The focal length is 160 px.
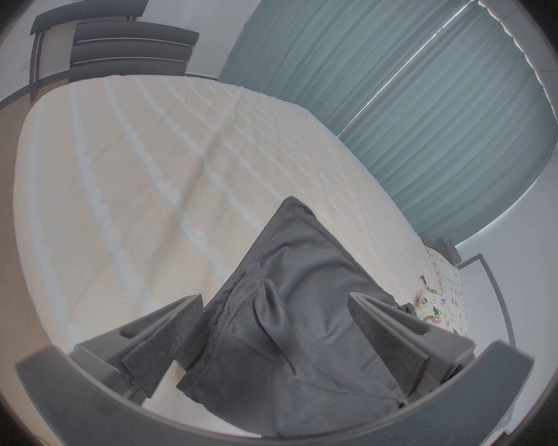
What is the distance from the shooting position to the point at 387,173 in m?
1.30

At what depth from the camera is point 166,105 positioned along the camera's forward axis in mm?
239

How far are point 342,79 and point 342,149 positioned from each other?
0.83 metres

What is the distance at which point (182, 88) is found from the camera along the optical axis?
0.30 metres

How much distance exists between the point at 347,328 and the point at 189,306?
221 mm

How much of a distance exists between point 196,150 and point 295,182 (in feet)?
0.66

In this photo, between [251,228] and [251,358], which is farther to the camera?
[251,228]

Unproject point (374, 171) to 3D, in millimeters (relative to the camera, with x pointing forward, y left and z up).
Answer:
(1347, -903, 478)

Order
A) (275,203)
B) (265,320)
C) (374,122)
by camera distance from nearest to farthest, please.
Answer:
(265,320), (275,203), (374,122)

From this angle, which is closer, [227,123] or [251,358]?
[251,358]

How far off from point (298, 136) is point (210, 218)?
1.615ft

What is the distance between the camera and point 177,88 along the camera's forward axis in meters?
0.29

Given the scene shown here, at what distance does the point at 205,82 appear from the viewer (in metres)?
0.40

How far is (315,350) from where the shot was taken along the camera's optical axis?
0.16 m

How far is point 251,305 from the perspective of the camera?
0.15m

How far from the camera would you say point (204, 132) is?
254 mm

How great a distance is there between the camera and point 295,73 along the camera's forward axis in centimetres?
122.3

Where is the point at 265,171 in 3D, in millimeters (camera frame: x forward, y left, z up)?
(296, 25, 97)

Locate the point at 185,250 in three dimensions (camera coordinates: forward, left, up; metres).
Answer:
(0.147, 0.094, -0.028)

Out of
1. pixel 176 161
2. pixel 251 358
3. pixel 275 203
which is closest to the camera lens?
pixel 251 358

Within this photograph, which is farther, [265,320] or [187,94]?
[187,94]

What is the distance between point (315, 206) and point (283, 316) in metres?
0.23

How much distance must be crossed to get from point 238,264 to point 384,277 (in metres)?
0.38
